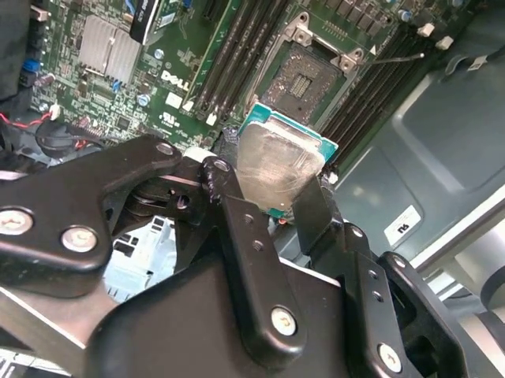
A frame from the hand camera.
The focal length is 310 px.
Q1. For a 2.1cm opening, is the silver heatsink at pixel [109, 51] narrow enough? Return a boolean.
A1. false

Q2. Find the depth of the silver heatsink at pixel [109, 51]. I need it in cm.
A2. 25.9cm

